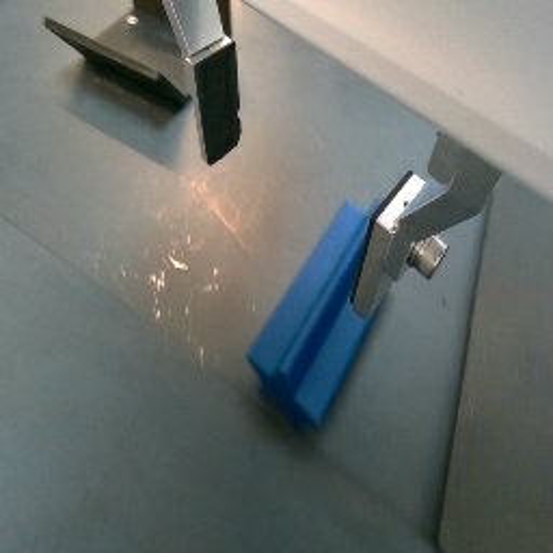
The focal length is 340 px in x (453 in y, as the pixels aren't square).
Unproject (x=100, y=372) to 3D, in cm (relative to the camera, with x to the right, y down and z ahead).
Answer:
(-7.1, 3.0, 14.1)

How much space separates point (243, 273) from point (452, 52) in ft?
0.553

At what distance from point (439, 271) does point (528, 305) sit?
0.054 metres

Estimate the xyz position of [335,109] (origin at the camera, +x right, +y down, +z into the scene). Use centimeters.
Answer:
(5.8, -11.2, 29.9)

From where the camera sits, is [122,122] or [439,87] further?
[122,122]

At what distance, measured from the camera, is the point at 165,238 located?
228 millimetres

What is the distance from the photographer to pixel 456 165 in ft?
0.275

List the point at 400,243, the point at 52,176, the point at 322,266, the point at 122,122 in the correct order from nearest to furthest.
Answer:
the point at 400,243 → the point at 322,266 → the point at 52,176 → the point at 122,122

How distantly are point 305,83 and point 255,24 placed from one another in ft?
0.309

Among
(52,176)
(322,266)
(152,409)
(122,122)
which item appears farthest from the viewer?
(122,122)

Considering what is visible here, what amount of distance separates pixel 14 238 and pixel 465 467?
10.38 inches

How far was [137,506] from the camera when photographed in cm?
10.2

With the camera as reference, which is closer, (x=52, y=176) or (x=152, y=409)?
(x=152, y=409)

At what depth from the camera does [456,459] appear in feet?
0.527

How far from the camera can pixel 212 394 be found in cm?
16.3

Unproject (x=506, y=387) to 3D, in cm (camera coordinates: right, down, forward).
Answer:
(11.5, 4.1, 16.3)

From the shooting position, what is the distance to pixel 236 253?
225mm

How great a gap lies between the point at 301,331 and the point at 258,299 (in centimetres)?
5.9

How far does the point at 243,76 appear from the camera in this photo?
12.44 inches

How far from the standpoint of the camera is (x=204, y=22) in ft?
0.478

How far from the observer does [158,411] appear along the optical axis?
13.7 centimetres

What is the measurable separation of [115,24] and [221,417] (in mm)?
328

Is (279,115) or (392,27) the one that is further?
(279,115)
